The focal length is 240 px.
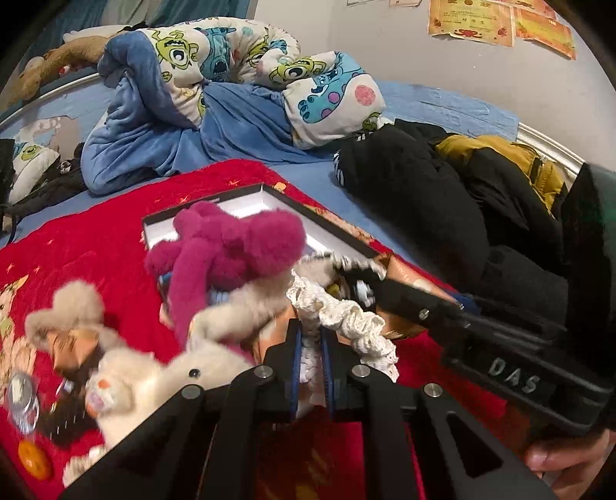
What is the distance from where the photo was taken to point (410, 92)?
70.2 cm

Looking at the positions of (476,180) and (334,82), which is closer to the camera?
(476,180)

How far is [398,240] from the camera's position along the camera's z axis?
1.230ft

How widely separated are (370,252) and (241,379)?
0.216 meters

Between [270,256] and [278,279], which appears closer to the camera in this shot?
[270,256]

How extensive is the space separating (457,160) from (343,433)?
1.442ft

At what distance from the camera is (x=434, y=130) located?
51.4 cm

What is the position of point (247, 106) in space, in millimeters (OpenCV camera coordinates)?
(-197, -509, 619)

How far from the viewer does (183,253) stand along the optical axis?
162 mm

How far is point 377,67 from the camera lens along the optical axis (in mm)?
766

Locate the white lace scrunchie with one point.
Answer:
(339, 319)

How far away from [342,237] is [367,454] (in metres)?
0.254

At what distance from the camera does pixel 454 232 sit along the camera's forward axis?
25.7cm

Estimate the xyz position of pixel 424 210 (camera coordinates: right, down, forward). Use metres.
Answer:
(0.158, -0.073, 0.288)

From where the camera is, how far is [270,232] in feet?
0.430

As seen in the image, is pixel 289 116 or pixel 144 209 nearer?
pixel 144 209

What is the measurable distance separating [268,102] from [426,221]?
68.0 centimetres

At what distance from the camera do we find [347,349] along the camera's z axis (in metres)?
0.093
